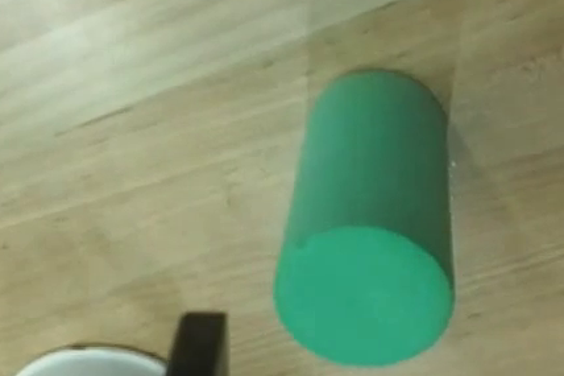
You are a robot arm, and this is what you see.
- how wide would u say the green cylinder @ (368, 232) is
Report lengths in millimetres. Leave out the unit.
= 36
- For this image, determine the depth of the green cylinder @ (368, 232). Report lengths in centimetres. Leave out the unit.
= 19.0
